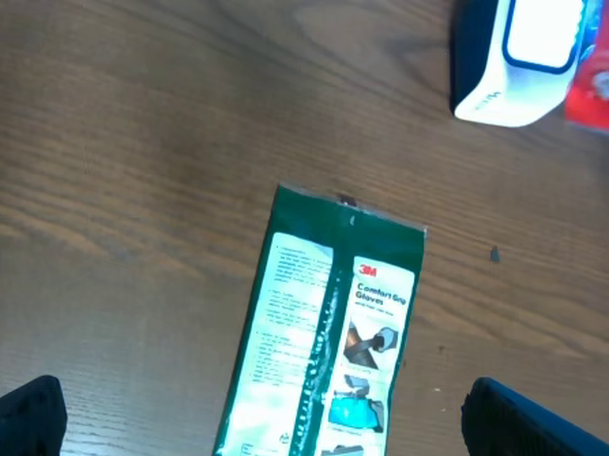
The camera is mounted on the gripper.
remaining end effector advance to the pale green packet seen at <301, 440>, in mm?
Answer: 167 millimeters
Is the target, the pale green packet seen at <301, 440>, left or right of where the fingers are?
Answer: Right
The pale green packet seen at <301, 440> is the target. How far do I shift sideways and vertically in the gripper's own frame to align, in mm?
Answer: Right by 32 millimeters; down by 210 millimeters
